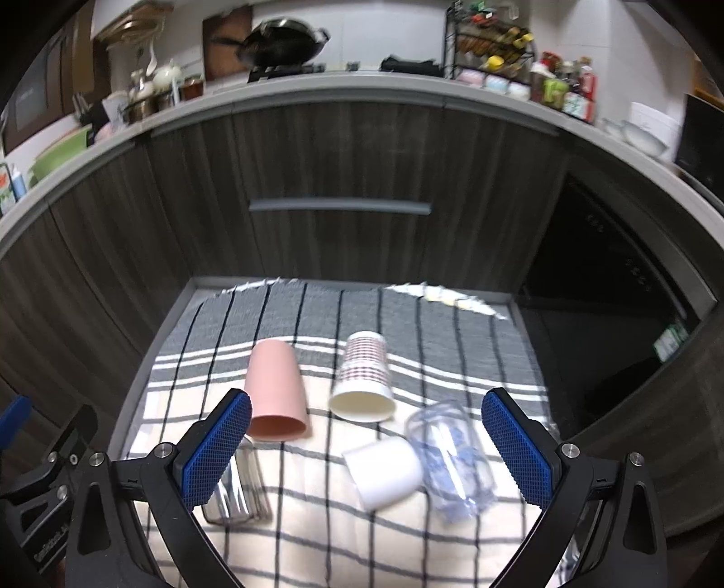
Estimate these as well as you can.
**How long do you think the patterned paper cup at (364, 377) is? (in cm)**
10.8cm

**Give the 3D distance separating the pink cup at (276, 391) and the white cup at (383, 473). (in cm)**
13.6cm

**What depth would a depth sensor at the camera report for the checked cloth? (in cm)**
21.3cm

**To grasp the patterned paper cup at (364, 377), what opening width is needed? (in cm)**
6.0cm

